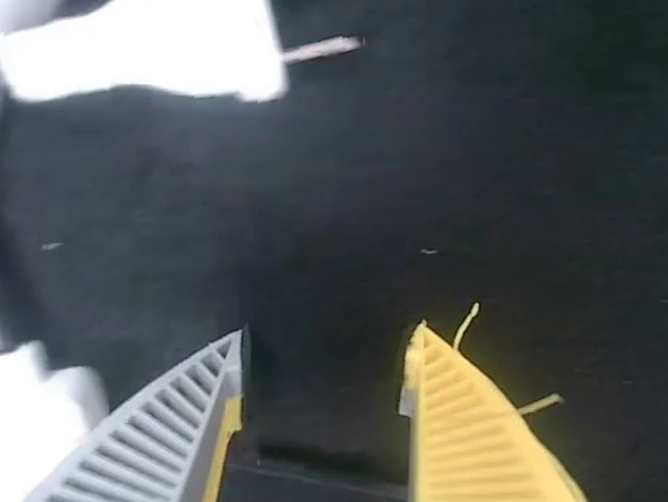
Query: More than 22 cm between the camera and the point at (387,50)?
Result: no
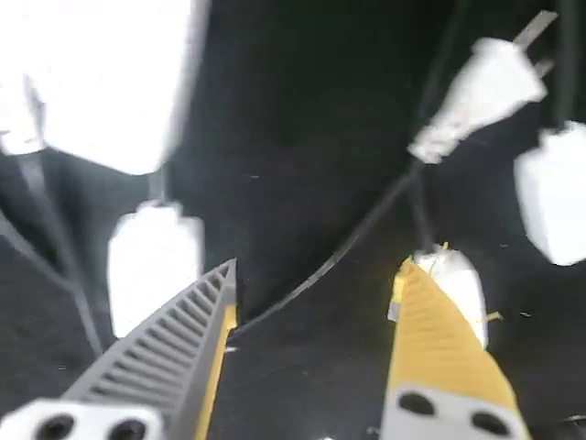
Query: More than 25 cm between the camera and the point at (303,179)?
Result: no
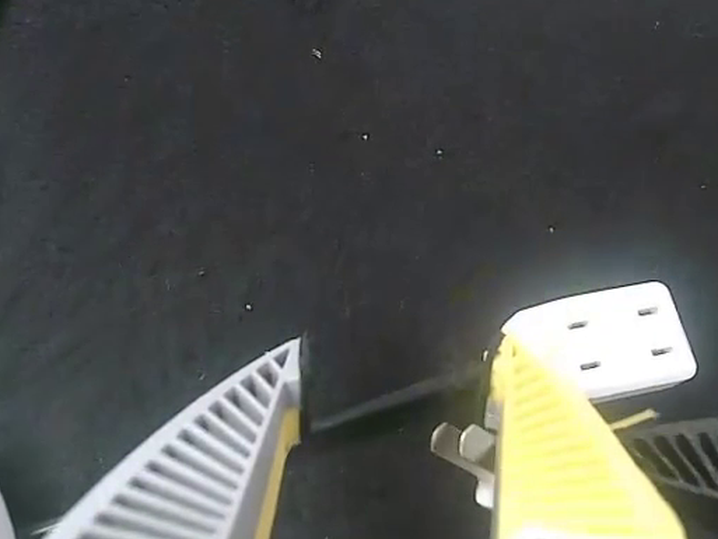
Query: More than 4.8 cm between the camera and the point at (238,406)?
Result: yes
